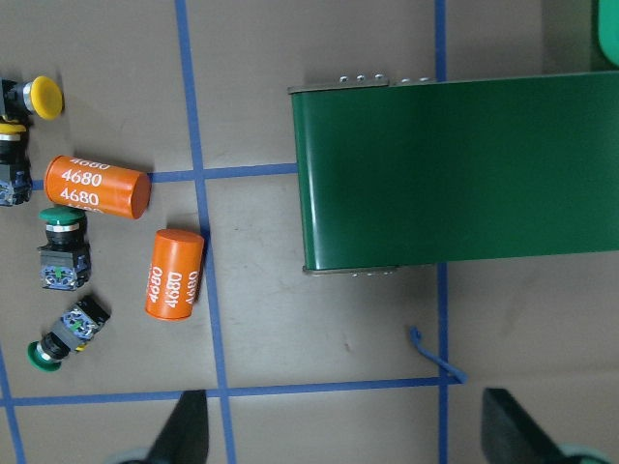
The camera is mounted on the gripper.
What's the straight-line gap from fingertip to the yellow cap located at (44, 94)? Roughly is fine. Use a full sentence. The straight-line distance between the gripper tips and the yellow cap located at (44, 94) is 0.40 meters.
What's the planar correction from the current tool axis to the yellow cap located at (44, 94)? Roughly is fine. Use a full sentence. To line the gripper up with the yellow cap located at (44, 94) in its own frame, it should move 0.26 meters to the left and 0.16 meters up.
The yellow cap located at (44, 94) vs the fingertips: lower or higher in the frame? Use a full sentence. The yellow cap located at (44, 94) is higher in the frame.
